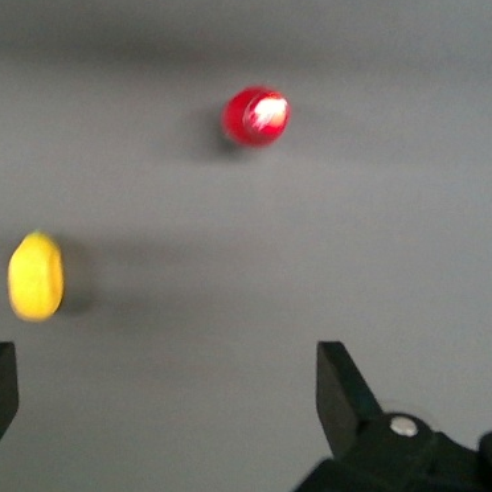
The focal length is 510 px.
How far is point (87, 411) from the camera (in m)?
0.560
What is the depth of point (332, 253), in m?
0.546
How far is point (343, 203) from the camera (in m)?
0.542
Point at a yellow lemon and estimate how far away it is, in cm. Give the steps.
Pixel: (35, 269)
Edges: (35, 233), (35, 320)
Span in the image = 320 - 233 = 87 px
True span ~ 8.8 cm
Depth = focal length * true span / span in the image = 510 * 8.8 / 87 = 51.6 cm
